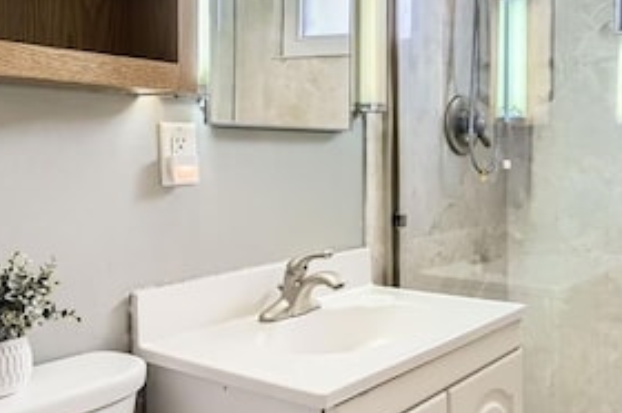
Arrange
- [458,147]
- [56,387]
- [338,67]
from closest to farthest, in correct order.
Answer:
[56,387] → [338,67] → [458,147]

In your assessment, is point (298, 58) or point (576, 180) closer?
point (298, 58)

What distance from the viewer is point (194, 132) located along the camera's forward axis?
5.07ft

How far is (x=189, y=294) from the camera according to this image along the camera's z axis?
1535 millimetres

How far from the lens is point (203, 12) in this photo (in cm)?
156

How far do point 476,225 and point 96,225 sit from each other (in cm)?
128

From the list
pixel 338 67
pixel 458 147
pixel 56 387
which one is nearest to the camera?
pixel 56 387

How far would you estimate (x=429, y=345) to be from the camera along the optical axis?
1.29m

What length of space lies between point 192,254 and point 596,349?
141 cm

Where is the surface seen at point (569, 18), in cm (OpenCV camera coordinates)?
(90, -65, 211)

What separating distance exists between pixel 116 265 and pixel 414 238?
946 mm

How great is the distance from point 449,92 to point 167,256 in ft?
3.66

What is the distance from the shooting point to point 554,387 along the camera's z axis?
7.21 ft

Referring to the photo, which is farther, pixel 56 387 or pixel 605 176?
pixel 605 176

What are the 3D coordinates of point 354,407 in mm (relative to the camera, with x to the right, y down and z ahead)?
(82, 335, 1130)

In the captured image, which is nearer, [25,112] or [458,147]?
[25,112]

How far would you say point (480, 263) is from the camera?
2.23m

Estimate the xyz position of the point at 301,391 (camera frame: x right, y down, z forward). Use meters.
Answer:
(0.00, 0.29, 1.09)

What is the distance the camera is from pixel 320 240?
1859 millimetres

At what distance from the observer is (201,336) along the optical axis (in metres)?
1.49

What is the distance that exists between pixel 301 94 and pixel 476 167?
30.9 inches

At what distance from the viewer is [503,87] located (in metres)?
2.22

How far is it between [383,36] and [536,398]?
1.33 m
